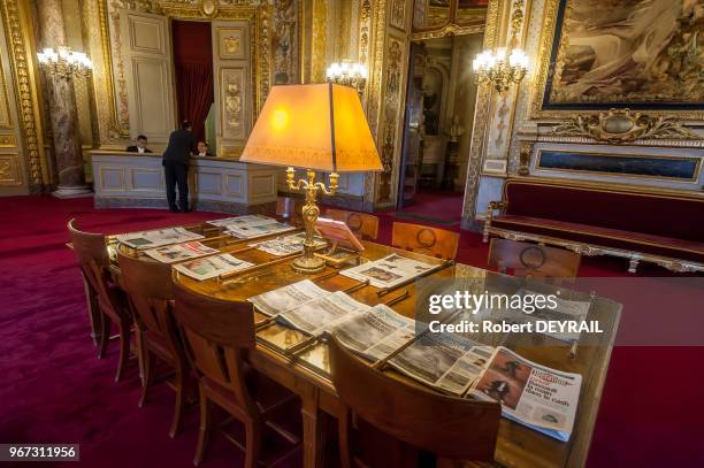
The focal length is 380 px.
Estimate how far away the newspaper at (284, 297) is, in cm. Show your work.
Opposite edges: (256, 309), (321, 287)
Real span ≈ 26.5 cm
Apparent span = √((321 - 256)² + (309 - 287)²) = 69 px
Depth = focal length × real span / apparent span = 380 × 26.5 / 69 = 145.9 cm
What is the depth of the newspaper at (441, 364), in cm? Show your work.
Opposite edges: (387, 363), (495, 348)
Real span ≈ 31.5 cm
Apparent span = √((495 - 387)² + (363 - 348)²) = 109 px
Depth = focal length × real span / apparent span = 380 × 31.5 / 109 = 109.8 cm
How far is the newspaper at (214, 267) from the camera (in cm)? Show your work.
Opposite edges: (174, 267), (253, 264)
Real span ≈ 36.8 cm
Apparent span = √((253 - 174)² + (267 - 264)²) = 79 px
Depth = focal length × real span / apparent span = 380 × 36.8 / 79 = 177.0 cm
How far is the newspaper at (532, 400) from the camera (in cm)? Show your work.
Opposite edges: (469, 390), (572, 432)
Real span ≈ 28.7 cm
Apparent span = √((572 - 469)² + (432 - 390)²) = 111 px
Depth = focal length × real span / apparent span = 380 × 28.7 / 111 = 98.3 cm
